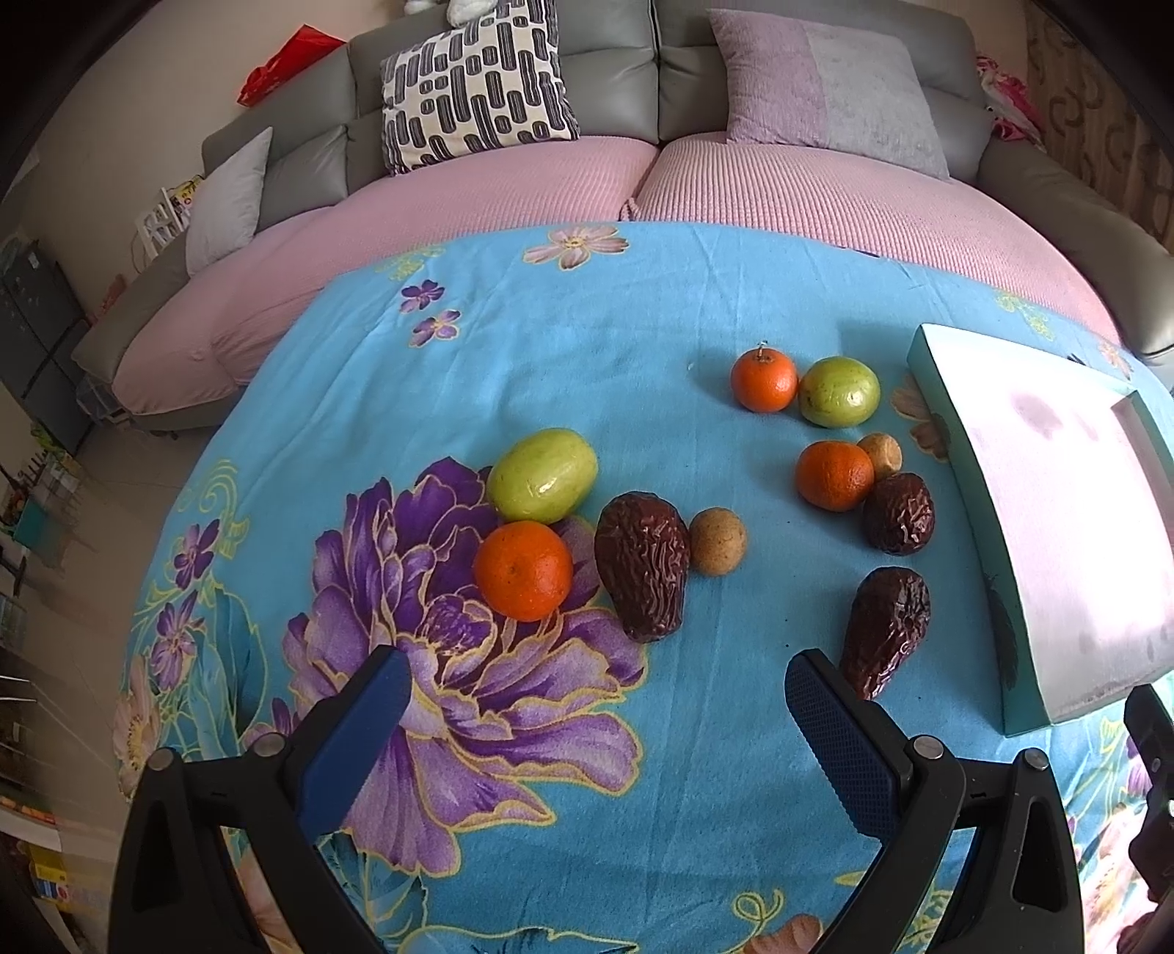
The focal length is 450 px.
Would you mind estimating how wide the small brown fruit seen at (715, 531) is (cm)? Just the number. 2.1
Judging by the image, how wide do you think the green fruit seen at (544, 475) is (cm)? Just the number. 4.7
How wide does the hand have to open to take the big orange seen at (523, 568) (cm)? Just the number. 3.7
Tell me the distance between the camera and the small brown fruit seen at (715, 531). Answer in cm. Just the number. 16.3
